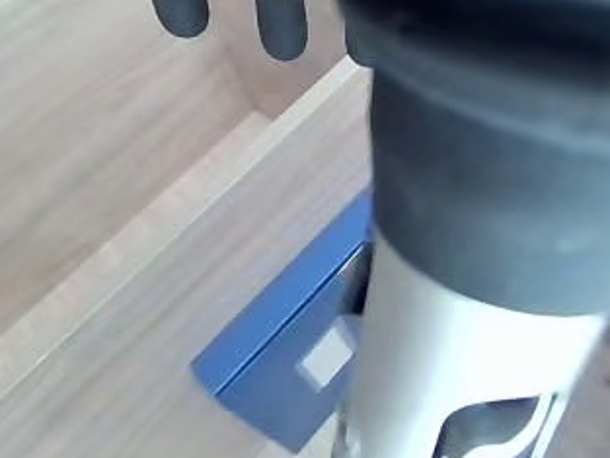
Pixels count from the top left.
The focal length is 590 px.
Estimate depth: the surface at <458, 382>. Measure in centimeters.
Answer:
about 6.6 cm
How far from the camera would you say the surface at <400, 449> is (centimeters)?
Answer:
about 7.9 cm
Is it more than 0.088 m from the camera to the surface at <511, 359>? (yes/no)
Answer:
no
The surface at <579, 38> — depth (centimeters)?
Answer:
about 4.4 cm
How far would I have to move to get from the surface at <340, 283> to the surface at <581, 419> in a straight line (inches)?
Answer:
about 11.2 in
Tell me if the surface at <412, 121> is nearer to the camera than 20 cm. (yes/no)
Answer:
yes
